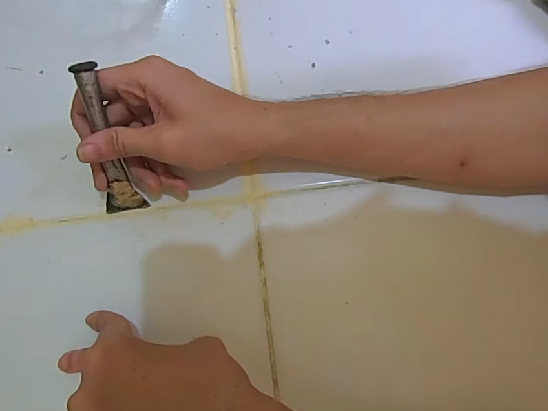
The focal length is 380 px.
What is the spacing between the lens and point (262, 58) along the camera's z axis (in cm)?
34.3

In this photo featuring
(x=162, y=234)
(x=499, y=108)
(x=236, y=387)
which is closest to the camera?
(x=236, y=387)

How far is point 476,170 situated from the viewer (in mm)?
271

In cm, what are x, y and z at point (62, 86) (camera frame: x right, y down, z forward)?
(-18.7, -10.5, 34.1)

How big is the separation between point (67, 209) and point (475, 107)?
31.3 cm

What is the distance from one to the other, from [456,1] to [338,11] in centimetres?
11.3

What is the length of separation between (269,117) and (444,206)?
0.501 feet

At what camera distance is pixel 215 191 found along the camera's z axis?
0.31 meters

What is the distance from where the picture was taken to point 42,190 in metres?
0.31

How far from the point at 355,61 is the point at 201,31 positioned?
143 mm

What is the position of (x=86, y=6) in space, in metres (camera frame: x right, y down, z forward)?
(-0.177, -0.187, 0.363)

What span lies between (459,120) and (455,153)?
0.02m

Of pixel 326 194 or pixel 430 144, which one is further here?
pixel 326 194

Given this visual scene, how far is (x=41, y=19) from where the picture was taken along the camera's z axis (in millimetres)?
354

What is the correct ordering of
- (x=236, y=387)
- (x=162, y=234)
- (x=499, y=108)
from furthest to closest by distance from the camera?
(x=162, y=234) → (x=499, y=108) → (x=236, y=387)

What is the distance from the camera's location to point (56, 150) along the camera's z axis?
0.32 m

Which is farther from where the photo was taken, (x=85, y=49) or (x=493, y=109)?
(x=85, y=49)

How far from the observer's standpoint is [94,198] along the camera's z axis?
1.007ft

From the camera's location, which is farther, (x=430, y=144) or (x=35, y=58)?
(x=35, y=58)

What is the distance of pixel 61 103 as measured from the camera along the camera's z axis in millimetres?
336

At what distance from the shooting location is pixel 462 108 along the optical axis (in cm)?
26.4

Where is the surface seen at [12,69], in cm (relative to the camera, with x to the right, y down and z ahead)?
(-23.5, -12.2, 34.6)

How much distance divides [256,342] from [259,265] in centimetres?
5.5
